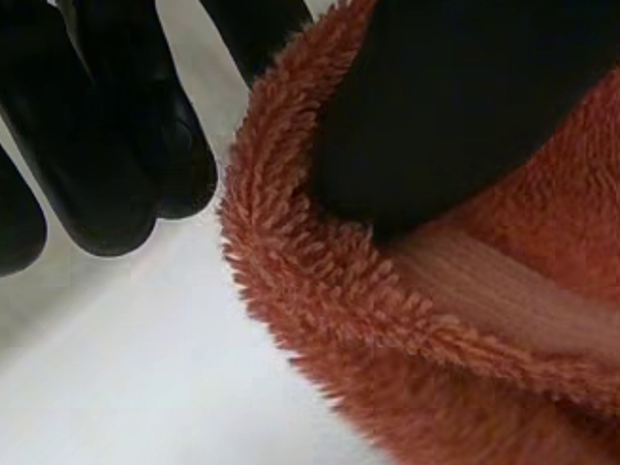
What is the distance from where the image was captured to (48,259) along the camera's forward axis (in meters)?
0.624

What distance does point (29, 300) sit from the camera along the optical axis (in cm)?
59.7

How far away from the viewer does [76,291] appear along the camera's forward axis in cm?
55.2

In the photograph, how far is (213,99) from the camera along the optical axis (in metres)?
0.676
